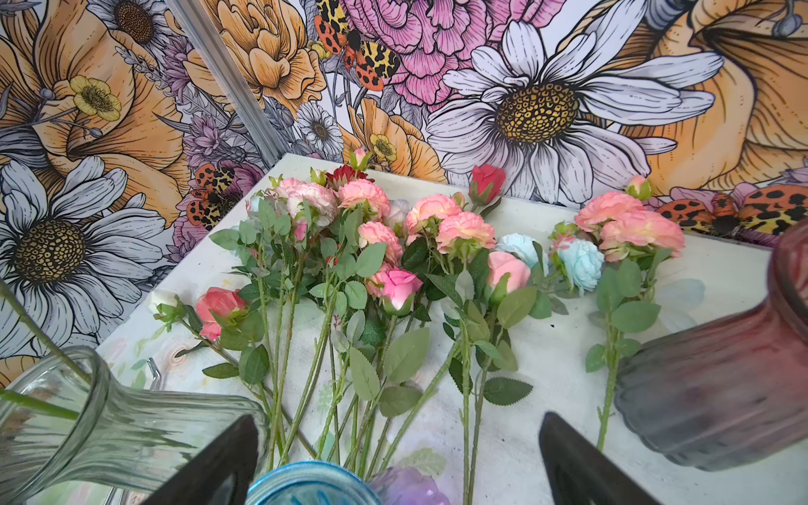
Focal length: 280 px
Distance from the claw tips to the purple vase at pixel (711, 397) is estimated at 24.3 centimetres.
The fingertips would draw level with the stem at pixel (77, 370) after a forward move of 9.2 centimetres.
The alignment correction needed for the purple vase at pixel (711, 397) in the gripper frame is 21.8 centimetres right and 7.7 centimetres down.
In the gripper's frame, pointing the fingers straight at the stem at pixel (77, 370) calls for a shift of 24.3 centimetres left and 7.4 centimetres down.
